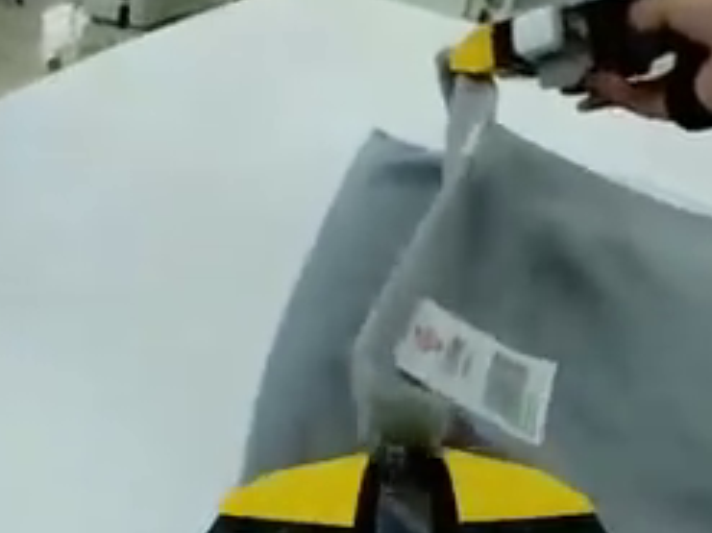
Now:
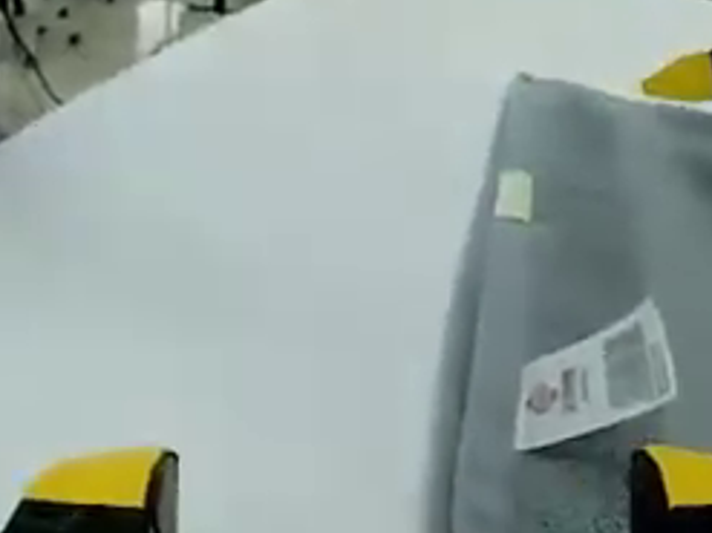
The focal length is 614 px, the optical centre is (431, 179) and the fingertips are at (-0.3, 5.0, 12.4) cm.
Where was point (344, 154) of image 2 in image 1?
[205, 191]
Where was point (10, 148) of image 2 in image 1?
out of view
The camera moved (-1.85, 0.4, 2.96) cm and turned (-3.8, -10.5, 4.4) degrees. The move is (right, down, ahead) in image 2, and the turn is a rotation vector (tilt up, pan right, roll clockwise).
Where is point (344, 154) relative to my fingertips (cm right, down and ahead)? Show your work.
In image 1: (205, 191)
Lens distortion: too large to triangulate
Estimated depth ≈ 29.4 cm
Right of the camera = (x − centre x) × depth ÷ focal length = (344 − 431) × 29.4 ÷ 614 = -4.2 cm
Down from the camera = (y − centre y) × depth ÷ focal length = (154 − 179) × 29.4 ÷ 614 = -1.2 cm
From the fingertips = (right, down, depth) − fingertips = (-4.2, -1.2, 29.4) − (-0.3, 5.0, 12.4) = (-3.9, -6.2, 17.0) cm
Between the fingers? no
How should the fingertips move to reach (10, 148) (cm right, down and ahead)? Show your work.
In image 1: out of view, so can't triangulate
Estimated depth ≈ 26.0 cm
Right of the camera ≈ -21.6 cm
Down from the camera ≈ -1.6 cm
From the fingertips = (right, down, depth) − fingertips = (-21.6, -1.6, 26.0) − (-0.3, 5.0, 12.4) = (-21.3, -6.6, 13.6) cm
Between the fingers? no
